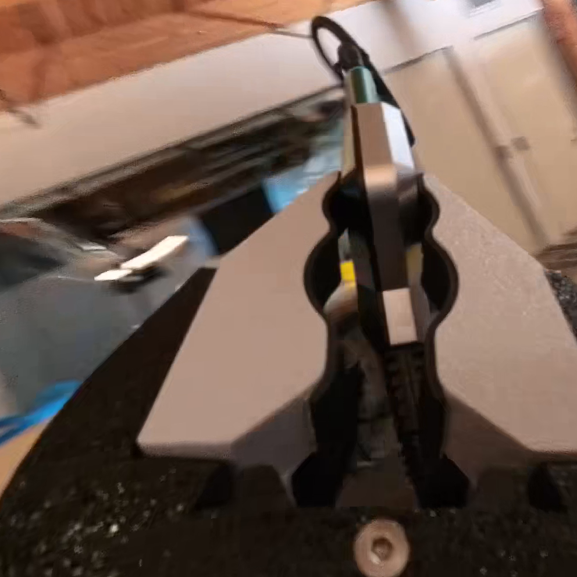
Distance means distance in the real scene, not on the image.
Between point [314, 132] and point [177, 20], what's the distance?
Around 1470 mm.
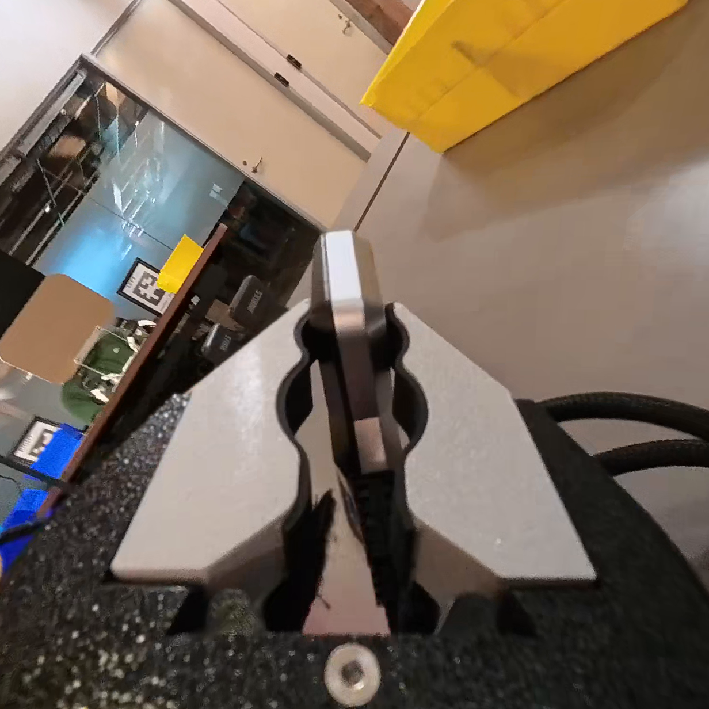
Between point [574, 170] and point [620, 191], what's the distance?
Around 55 mm.
